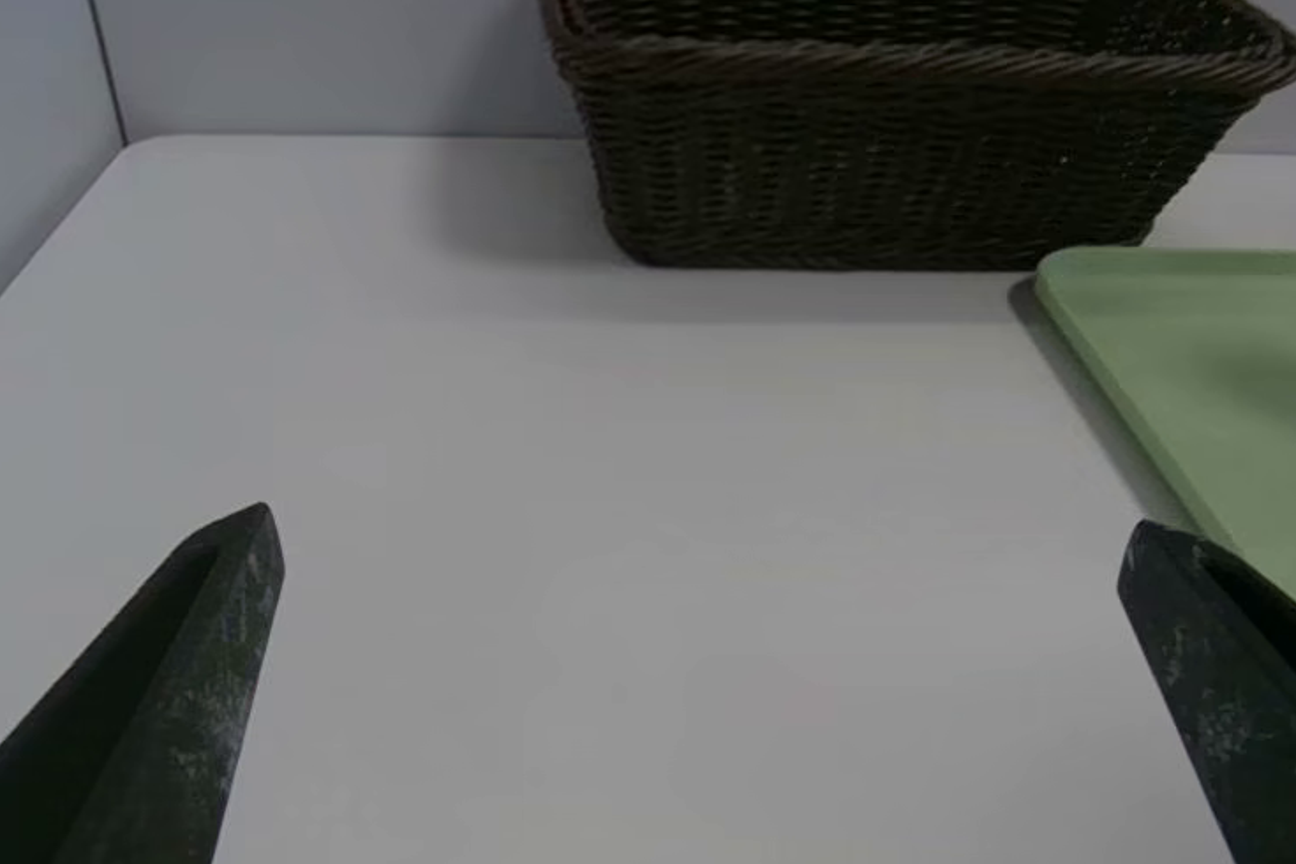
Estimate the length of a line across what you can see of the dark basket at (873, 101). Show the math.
True span ≈ 25.5 cm
Opposite edges: (577, 103), (1254, 103)
Span in the image = 1254 - 577 = 677 px
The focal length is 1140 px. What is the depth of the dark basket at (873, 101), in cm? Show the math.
Distance from the camera = focal length × true span / span in the image = 1140 × 25.5 / 677 = 42.9 cm
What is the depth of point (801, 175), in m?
0.450
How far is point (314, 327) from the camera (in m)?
0.443
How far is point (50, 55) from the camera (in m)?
0.519
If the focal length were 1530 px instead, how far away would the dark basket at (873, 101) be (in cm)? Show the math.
Distance from the camera = focal length × true span / span in the image = 1530 × 25.5 / 677 = 57.6 cm
